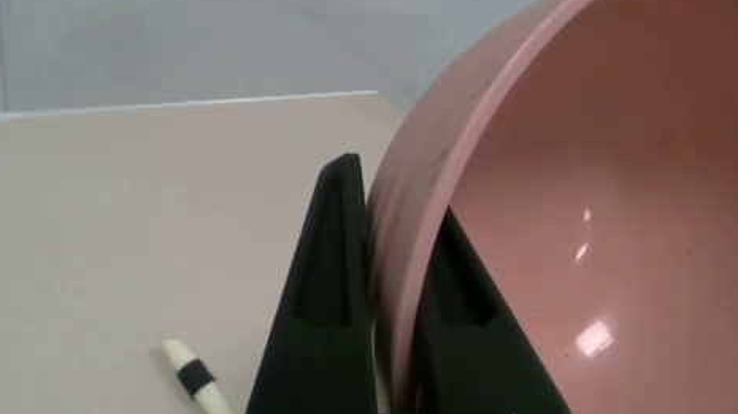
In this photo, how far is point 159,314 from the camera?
471mm

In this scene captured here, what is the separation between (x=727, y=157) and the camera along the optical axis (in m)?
0.161

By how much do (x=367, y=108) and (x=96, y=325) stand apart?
0.639 meters

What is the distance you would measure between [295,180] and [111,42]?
0.959 feet

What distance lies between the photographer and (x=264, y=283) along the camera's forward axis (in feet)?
1.788

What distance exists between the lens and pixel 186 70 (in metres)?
0.726

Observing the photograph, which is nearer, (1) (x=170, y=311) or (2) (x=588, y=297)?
(2) (x=588, y=297)

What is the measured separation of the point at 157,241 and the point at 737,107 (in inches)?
20.28

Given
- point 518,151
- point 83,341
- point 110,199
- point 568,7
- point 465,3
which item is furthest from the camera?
point 465,3

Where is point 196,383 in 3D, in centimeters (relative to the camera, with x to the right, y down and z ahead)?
(-14.2, 14.4, 41.6)

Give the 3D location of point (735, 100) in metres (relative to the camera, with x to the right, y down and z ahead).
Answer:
(0.102, -0.030, 0.151)

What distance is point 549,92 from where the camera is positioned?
150 mm

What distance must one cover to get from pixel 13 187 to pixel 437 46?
2.588 feet

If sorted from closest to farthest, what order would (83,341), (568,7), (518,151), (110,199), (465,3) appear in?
1. (568,7)
2. (518,151)
3. (83,341)
4. (110,199)
5. (465,3)

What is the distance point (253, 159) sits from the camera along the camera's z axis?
72.1cm

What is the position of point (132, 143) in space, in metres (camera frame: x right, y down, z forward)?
(-0.313, -0.084, 0.663)

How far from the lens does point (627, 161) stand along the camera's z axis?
0.555 feet

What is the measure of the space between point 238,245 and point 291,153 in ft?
0.745

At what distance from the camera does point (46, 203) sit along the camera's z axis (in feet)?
1.749

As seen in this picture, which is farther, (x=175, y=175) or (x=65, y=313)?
(x=175, y=175)

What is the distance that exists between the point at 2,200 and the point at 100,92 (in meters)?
0.212

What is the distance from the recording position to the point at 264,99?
0.854 metres

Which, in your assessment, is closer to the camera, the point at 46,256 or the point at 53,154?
the point at 46,256
